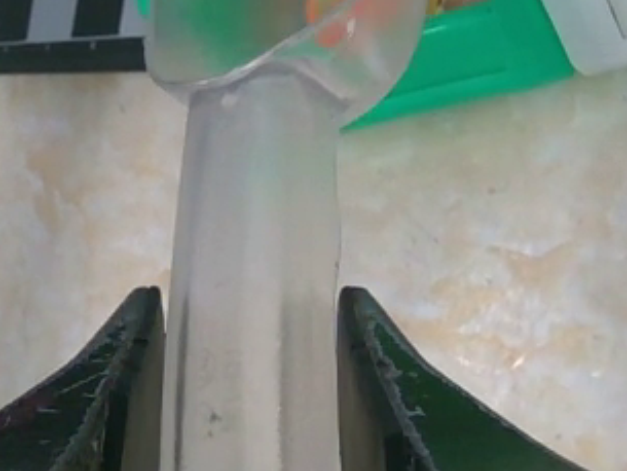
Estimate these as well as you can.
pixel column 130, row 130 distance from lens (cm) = 40
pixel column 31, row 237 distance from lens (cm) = 44
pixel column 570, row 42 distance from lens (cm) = 23
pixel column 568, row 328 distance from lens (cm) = 26
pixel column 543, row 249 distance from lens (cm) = 27
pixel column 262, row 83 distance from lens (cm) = 16
